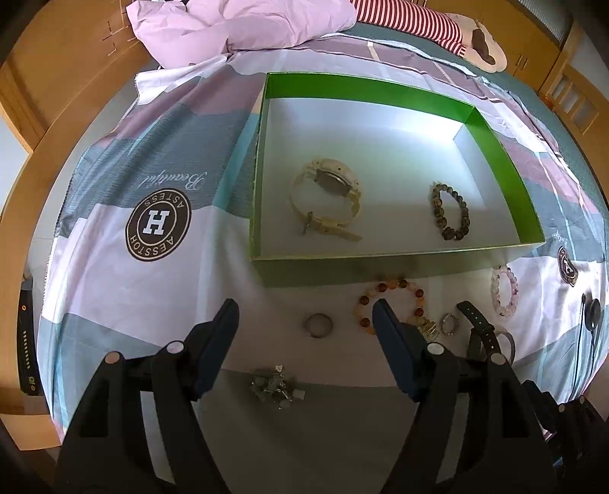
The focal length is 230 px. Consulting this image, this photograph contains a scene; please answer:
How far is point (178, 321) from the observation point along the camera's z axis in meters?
0.167

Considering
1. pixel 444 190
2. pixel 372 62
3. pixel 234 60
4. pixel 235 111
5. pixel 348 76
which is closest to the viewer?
pixel 348 76

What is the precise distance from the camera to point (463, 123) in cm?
24.2

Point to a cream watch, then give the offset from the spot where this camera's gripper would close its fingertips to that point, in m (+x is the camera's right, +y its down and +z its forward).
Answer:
[327,198], offset (0.023, -0.076, 0.087)

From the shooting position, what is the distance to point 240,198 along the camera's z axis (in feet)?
0.700

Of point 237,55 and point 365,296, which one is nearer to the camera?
point 365,296

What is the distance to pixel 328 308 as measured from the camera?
0.179m

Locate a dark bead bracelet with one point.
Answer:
(451, 211)

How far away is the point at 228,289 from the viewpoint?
0.179 meters

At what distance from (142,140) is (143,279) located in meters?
0.168

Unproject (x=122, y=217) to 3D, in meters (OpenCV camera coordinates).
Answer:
(-0.199, -0.027, 0.200)

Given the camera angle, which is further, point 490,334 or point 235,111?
point 235,111

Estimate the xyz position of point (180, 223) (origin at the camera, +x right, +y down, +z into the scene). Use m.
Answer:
(-0.117, -0.018, 0.201)

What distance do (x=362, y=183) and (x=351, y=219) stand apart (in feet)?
0.151

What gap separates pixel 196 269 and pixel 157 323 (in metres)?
0.061

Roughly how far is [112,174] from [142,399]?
24.1cm

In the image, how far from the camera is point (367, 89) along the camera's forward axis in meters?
0.213

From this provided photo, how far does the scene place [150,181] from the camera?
0.220m

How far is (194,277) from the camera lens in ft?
0.597
